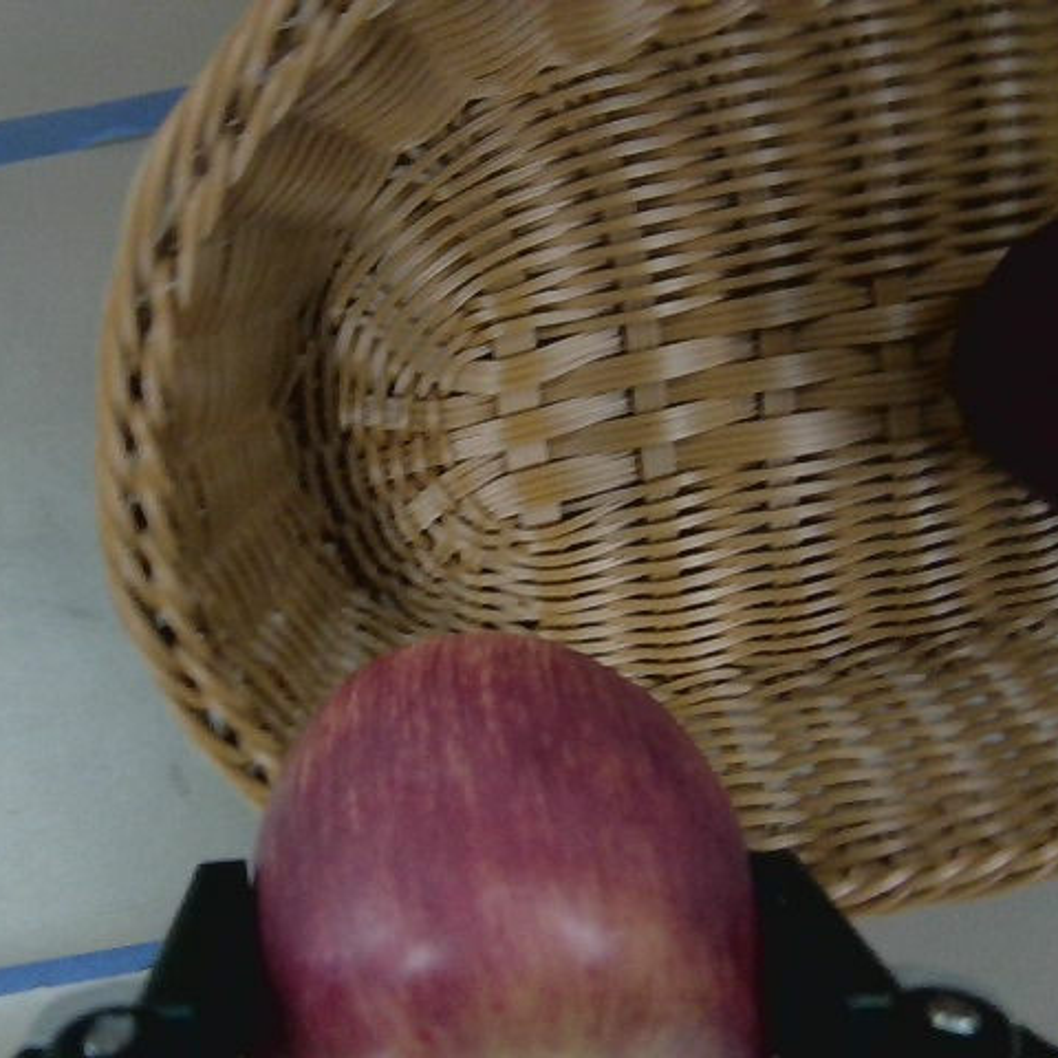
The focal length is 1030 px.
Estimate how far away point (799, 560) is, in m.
0.284
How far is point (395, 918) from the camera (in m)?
0.116
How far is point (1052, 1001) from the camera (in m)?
0.336
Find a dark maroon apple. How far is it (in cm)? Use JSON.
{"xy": [503, 865], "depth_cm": 11.8}
